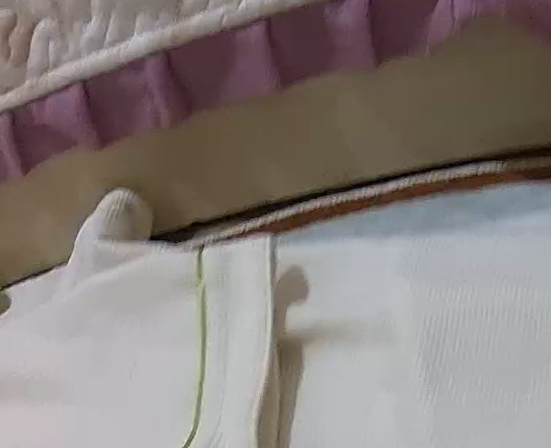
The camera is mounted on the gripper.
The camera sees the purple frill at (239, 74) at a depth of 35.6 centimetres.
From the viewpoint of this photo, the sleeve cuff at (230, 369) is 22.7 centimetres away.
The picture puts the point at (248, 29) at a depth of 33.8 centimetres.
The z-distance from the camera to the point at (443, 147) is 35.2 centimetres.
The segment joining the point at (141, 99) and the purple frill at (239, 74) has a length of 6.3 centimetres.
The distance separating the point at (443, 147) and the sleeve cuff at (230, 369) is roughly 19.8 centimetres.
